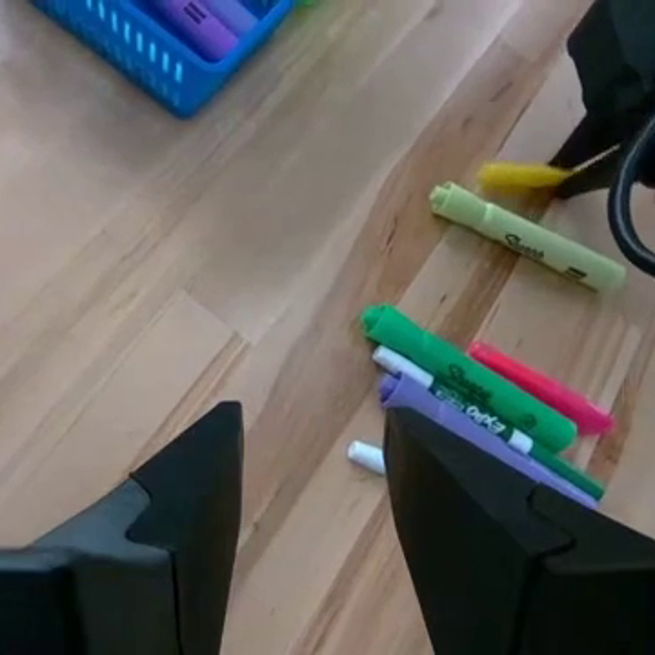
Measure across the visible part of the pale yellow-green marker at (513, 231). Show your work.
True span ≈ 12.2 cm
Edges: (431, 192), (622, 283)
Span in the image = sqrt((622 - 431)^2 + (283 - 192)^2) = 212 px
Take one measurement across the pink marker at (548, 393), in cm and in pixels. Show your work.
True span ≈ 8.5 cm
Edges: (474, 343), (605, 431)
Span in the image = sqrt((605 - 474)^2 + (431 - 343)^2) = 158 px
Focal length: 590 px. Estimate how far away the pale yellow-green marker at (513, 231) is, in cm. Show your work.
Distance from the camera = focal length * true span / span in the image = 590 * 12.2 / 212 = 34.0 cm
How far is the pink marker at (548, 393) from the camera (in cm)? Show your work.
Distance from the camera = focal length * true span / span in the image = 590 * 8.5 / 158 = 31.7 cm
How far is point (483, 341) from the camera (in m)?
0.313
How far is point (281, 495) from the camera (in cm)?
25.8
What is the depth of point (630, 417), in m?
0.327
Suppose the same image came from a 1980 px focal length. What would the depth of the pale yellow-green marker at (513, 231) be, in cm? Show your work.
Distance from the camera = focal length * true span / span in the image = 1980 * 12.2 / 212 = 113.9 cm
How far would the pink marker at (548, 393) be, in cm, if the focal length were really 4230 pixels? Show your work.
Distance from the camera = focal length * true span / span in the image = 4230 * 8.5 / 158 = 227.6 cm
